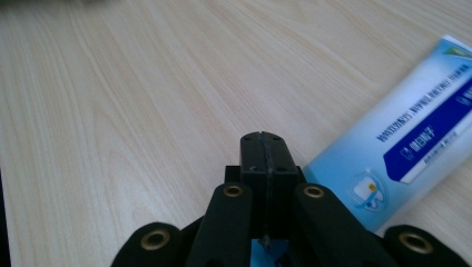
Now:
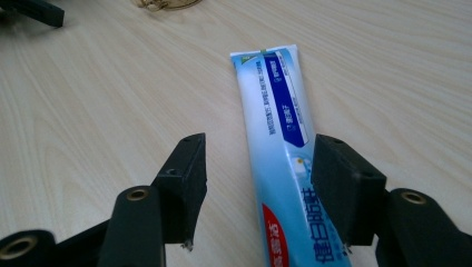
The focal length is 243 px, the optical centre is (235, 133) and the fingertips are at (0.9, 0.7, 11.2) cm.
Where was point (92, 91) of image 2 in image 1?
[162, 82]
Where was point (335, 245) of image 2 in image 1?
out of view
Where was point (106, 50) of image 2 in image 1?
[176, 27]
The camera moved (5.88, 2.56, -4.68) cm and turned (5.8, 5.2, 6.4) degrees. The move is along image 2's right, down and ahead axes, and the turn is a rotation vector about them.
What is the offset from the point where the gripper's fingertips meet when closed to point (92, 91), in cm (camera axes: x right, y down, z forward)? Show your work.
Same point in image 1: (162, 82)
Lens distortion: small
Corrected for the turn = (162, 82) rotated by (-5.8, -5.2, -6.4) degrees = (134, 116)
Shift in x = 134 - 92 = 42 px
Pixels from centre = 134 - 235 = -101 px
Depth = (focal length * move right - pixels from centre * move ahead) / shift = (243 * 5.88 - (-101) * (-4.68)) / 42 = (1428.84 - 472.68) / 42 = 956.16 / 42 = 22.8 cm
Right of the camera = (x - centre x) * depth / focal length = (92 - 235) * 22.8 / 243 = -13.4 cm
Down from the camera = (y - centre y) * depth / focal length = (91 - 133) * 22.8 / 243 = -3.9 cm
From the fingertips = (right, down, depth) - fingertips = (-13.4, -3.9, 22.8) - (0.9, 0.7, 11.2) = (-14.3, -4.6, 11.6) cm
Would closing now pinch that exact spot? no
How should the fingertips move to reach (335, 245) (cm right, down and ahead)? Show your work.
Same point in image 1: out of view, so can't triangulate
Estimated depth ~ 9.4 cm
Right of the camera = (x - centre x) * depth / focal length = (335 - 235) * 9.4 / 243 = 3.9 cm
Down from the camera = (y - centre y) * depth / focal length = (245 - 133) * 9.4 / 243 = 4.3 cm
From the fingertips = (right, down, depth) - fingertips = (3.9, 4.3, 9.4) - (0.9, 0.7, 11.2) = (3.0, 3.6, -1.8) cm
Would closing now pinch that exact spot? no
